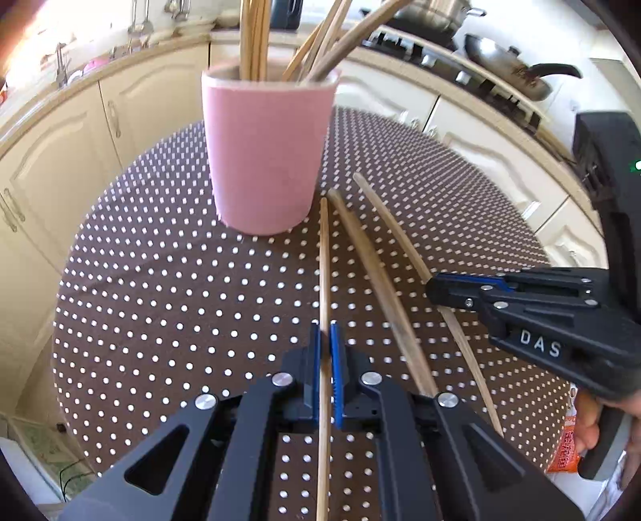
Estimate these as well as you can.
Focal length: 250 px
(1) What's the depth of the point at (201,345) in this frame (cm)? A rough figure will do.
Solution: ~13 cm
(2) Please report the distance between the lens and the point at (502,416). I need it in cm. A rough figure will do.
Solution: ~13 cm
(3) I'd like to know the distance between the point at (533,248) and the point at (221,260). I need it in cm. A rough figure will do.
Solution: ~38 cm
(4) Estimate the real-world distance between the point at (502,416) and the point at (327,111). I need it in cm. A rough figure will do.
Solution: ~25 cm
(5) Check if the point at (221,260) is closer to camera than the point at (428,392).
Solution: no
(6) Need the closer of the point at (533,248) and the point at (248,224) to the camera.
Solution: the point at (248,224)
